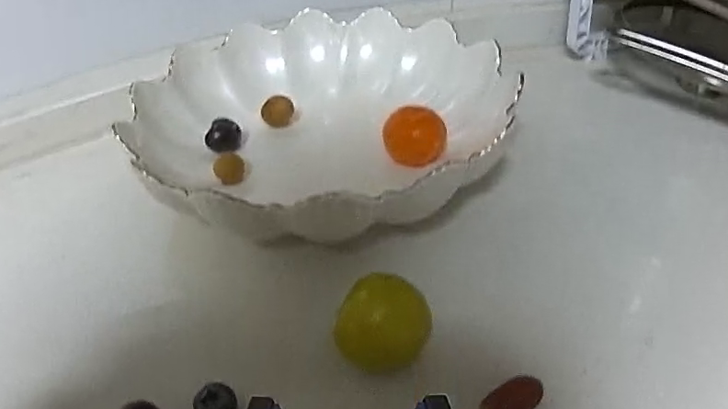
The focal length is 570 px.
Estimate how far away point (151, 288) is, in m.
0.345
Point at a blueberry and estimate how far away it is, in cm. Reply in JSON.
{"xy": [214, 403], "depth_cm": 26.5}
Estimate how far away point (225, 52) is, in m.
0.465
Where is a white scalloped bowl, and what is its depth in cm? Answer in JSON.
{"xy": [192, 70], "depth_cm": 44.9}
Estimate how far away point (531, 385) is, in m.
0.255
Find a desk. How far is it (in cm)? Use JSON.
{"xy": [660, 326], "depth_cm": 28.9}
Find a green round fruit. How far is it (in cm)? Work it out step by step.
Location: (381, 322)
Opposite edges: (358, 369), (406, 280)
Size in the image = sqrt((406 - 358)**2 + (369 - 280)**2) = 101 px
True size ~ 4.8 cm
Distance from the camera = focal length * true size / size in the image = 570 * 4.8 / 101 = 27.1 cm
